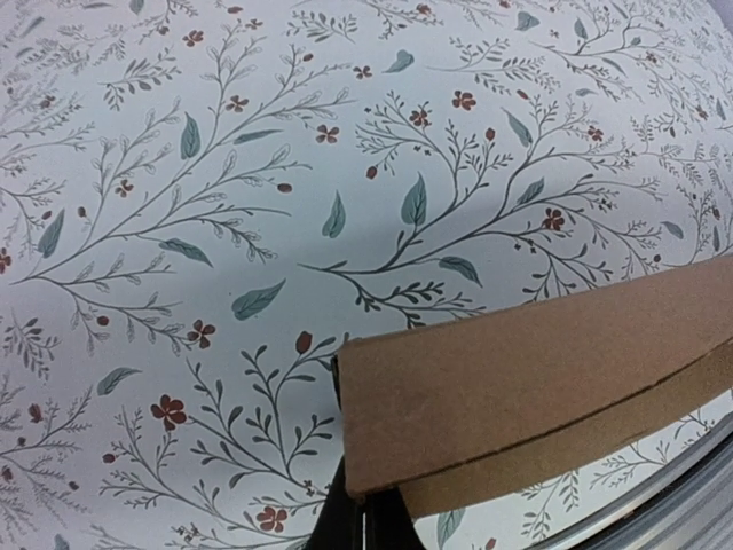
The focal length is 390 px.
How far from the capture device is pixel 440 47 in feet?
0.800

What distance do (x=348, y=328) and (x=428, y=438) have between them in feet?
0.409

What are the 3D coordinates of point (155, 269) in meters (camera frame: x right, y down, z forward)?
(-0.114, 0.000, 0.194)

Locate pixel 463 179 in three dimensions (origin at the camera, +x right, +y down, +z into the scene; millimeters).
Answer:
(59, -53, 220)

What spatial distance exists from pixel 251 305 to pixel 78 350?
0.110m

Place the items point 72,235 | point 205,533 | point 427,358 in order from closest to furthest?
point 427,358, point 205,533, point 72,235

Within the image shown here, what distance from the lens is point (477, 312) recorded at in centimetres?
20.3

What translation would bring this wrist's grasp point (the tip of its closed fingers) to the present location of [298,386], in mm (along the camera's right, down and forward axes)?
(-33, 6, 95)

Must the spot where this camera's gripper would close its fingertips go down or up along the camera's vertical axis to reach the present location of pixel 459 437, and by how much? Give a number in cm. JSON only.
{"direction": "up", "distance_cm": 1.9}

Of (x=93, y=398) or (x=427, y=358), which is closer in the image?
(x=427, y=358)

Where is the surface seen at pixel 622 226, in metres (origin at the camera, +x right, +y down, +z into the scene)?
(0.176, -0.029, 0.224)

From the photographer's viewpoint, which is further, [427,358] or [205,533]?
[205,533]

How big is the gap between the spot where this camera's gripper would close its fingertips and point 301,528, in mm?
117

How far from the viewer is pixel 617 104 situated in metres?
0.250

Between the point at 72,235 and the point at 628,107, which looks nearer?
the point at 72,235

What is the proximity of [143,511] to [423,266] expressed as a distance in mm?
208

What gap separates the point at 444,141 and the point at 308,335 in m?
0.138

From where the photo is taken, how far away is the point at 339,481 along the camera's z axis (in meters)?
0.077

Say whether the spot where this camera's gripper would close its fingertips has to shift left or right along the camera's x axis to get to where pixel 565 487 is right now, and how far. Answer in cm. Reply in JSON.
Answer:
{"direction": "right", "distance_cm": 11.8}

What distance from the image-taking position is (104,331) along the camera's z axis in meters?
0.184

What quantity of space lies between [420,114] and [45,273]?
0.843 ft

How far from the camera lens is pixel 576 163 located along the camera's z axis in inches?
9.10

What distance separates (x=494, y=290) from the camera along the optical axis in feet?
0.677

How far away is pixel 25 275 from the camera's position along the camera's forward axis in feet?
0.609

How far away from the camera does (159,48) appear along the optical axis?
0.752 ft

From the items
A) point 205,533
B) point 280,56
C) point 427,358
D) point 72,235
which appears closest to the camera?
point 427,358

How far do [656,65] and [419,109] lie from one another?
0.902ft
